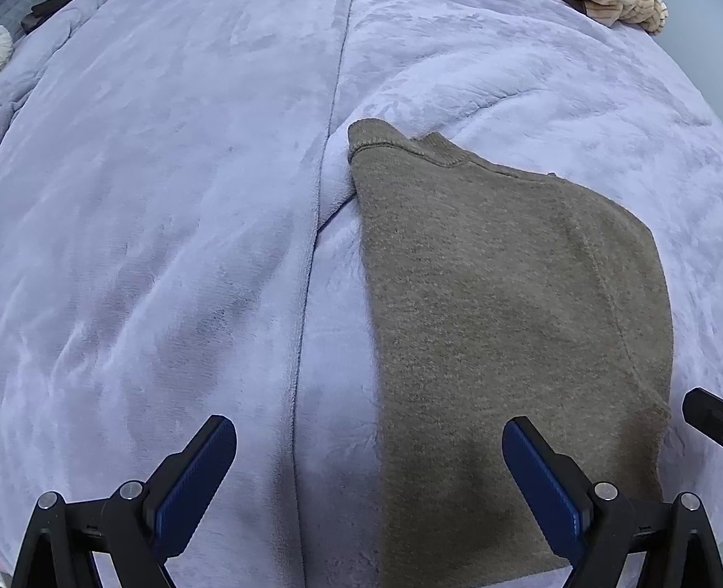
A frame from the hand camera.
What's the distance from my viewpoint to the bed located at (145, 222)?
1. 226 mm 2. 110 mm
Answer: 1.
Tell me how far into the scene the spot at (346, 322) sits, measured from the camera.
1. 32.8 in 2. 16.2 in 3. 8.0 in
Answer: 3.
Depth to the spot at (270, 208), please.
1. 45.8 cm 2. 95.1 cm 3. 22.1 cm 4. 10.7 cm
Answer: 3.
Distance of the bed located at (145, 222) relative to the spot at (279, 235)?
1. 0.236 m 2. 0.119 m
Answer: 2.
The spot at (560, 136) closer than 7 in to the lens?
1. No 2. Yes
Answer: 1.
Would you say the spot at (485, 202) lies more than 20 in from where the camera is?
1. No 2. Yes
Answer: 1.
